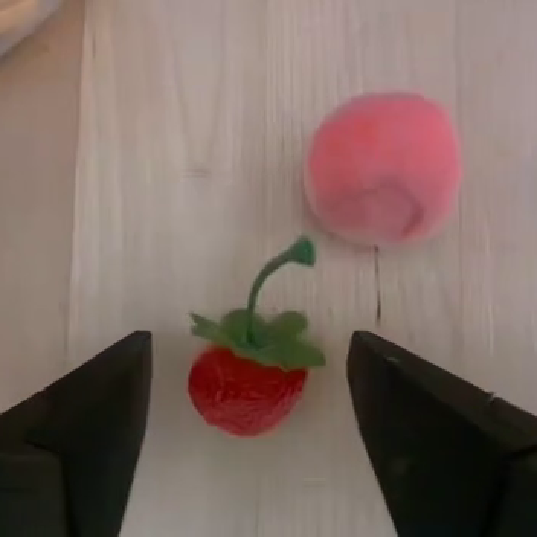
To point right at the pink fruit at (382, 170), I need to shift 0.023 metres to the right and 0.041 metres up.
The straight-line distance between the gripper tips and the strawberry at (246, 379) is 0.011 metres.
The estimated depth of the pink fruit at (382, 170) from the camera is 0.094 metres.
